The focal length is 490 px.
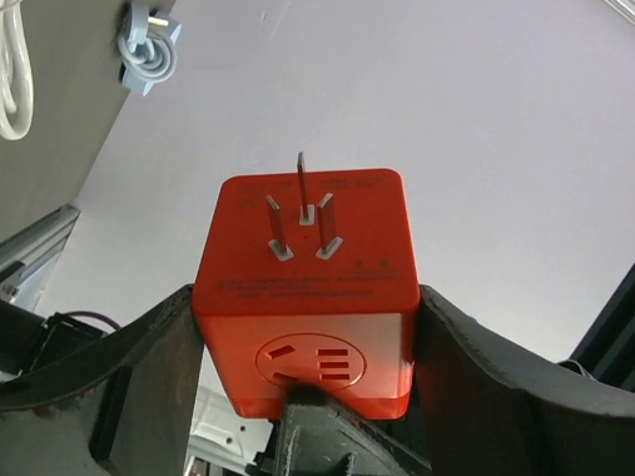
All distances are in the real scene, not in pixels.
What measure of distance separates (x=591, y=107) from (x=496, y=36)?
0.211 meters

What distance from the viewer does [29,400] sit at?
6.2 centimetres

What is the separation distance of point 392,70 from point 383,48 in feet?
0.120

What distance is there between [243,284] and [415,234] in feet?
2.456

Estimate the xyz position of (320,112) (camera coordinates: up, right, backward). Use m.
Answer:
(0.198, 0.004, -0.768)

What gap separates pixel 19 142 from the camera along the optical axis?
0.381 m

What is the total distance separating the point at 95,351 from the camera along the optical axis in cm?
9.1

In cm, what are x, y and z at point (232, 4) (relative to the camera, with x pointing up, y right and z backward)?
(34.2, -12.5, -70.4)

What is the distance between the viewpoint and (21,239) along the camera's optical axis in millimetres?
545

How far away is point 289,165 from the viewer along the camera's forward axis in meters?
0.786

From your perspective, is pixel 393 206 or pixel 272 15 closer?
pixel 393 206

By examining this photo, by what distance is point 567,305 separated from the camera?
0.933 m

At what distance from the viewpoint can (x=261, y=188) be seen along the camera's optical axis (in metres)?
0.152

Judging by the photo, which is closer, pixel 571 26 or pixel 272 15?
pixel 272 15

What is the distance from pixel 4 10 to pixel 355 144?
0.616 m

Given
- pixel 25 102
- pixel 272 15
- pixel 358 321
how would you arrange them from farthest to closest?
pixel 272 15 > pixel 25 102 > pixel 358 321

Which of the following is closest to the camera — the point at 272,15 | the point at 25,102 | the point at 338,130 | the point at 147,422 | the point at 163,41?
the point at 147,422

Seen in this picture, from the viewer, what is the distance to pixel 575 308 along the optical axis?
938mm

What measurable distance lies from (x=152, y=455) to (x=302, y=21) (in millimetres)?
730

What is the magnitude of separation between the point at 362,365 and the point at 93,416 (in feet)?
0.268

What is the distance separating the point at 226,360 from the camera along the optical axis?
0.138 meters

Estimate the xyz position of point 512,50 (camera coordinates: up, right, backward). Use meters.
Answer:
(0.300, 0.312, -0.782)
